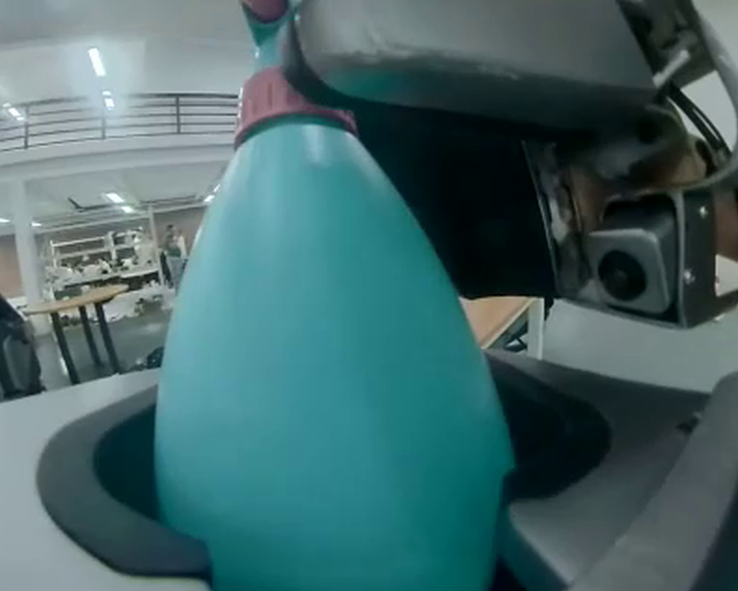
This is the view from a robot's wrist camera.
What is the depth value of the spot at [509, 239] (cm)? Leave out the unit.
8.9
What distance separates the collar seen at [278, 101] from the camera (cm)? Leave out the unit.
6.0
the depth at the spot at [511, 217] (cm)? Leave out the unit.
8.5
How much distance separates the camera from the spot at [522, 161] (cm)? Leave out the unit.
7.3
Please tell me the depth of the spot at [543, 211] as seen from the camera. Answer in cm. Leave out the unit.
7.5
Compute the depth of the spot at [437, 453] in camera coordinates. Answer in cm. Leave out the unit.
4.5
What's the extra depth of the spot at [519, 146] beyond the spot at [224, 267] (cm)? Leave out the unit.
2.2
